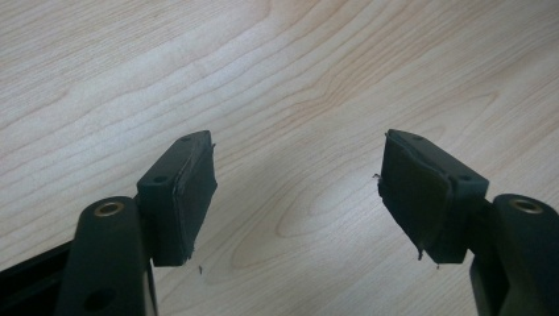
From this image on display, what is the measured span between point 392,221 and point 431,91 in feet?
0.30

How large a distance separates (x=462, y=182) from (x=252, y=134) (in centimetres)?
11.6

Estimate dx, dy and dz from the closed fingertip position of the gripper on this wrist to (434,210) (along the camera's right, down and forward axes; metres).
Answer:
(0.038, 0.019, -0.028)

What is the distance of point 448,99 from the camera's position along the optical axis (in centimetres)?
18.8

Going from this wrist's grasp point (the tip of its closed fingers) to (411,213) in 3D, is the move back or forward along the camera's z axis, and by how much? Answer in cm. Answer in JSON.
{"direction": "back", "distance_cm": 1.7}

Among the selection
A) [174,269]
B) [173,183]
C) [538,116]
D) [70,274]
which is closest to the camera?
[70,274]

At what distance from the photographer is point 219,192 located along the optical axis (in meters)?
0.16

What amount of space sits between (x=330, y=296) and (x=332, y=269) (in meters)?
0.01

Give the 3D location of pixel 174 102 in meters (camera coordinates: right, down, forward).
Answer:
(-0.061, -0.033, 0.166)

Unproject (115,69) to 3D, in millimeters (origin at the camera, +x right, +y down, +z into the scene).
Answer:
(-95, -52, 165)

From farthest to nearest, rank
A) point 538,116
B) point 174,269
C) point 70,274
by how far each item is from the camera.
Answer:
point 538,116, point 174,269, point 70,274

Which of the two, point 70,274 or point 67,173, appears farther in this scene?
point 67,173

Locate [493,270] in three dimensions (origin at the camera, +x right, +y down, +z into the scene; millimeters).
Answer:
(48, 25, 64)

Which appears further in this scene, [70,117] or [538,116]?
[538,116]

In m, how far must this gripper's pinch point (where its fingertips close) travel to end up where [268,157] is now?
0.06

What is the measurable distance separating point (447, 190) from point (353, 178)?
0.10m

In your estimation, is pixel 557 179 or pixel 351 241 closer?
pixel 351 241

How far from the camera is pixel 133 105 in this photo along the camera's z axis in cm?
16.3

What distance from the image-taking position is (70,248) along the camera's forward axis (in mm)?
67

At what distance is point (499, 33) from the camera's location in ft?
0.66

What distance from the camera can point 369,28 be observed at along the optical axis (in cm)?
18.9

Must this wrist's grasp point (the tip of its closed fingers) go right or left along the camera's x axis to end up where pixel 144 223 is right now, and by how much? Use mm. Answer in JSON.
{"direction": "left", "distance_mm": 40}

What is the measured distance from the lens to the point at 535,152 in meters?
0.19

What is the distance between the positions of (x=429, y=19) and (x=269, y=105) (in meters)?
0.13

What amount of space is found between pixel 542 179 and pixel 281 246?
0.584ft

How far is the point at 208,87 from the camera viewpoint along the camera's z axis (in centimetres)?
17.0

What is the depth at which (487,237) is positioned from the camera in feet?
0.23
